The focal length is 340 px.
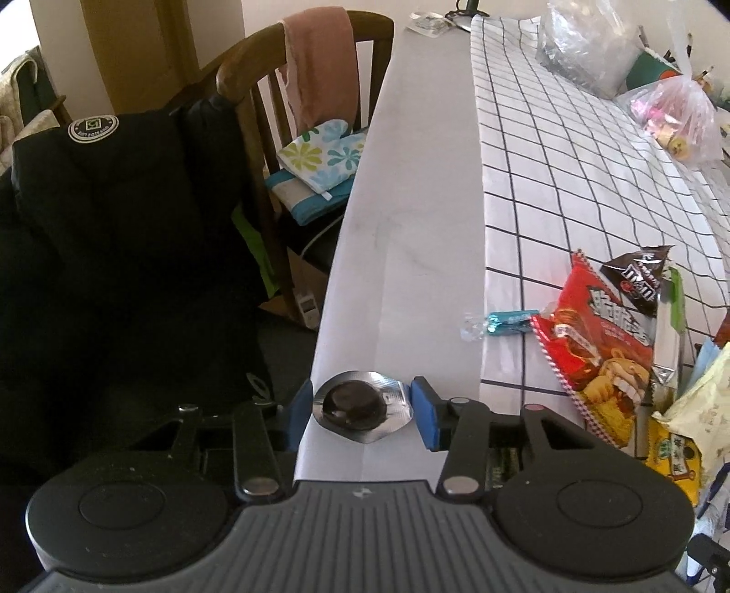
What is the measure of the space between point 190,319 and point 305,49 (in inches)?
19.28

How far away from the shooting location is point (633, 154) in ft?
1.087

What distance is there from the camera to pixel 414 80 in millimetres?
358

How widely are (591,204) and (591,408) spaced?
0.208 metres

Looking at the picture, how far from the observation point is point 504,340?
0.614 feet

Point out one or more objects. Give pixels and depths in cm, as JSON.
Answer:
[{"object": "round foil-sealed snack", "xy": [360, 405], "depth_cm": 14.6}]

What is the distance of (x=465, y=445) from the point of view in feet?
0.241

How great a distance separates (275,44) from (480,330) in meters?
0.540

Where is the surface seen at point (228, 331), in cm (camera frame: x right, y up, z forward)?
(-17.5, -3.6, 42.6)

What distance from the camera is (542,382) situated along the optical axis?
17.5 cm

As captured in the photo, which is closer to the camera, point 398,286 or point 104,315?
point 398,286

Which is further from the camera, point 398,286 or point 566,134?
point 566,134

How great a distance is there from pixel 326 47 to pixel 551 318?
603 mm

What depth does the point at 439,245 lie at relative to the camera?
22.1cm

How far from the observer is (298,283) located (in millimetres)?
848

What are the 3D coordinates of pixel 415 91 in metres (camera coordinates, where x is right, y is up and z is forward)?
(0.064, 0.250, 0.341)

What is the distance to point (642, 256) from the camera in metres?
0.191

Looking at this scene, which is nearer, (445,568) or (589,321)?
(445,568)
